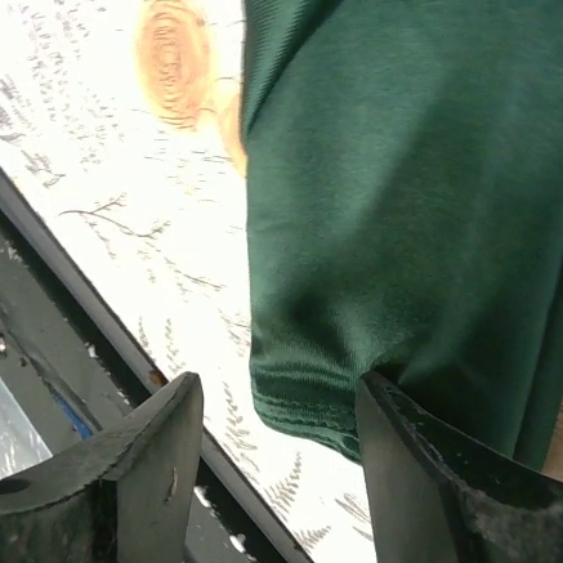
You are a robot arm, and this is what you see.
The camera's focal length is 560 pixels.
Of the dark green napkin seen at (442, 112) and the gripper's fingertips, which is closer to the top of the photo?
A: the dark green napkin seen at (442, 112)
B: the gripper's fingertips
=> A
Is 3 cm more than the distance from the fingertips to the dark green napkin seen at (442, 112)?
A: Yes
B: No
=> B
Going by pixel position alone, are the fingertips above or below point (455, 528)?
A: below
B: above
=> B
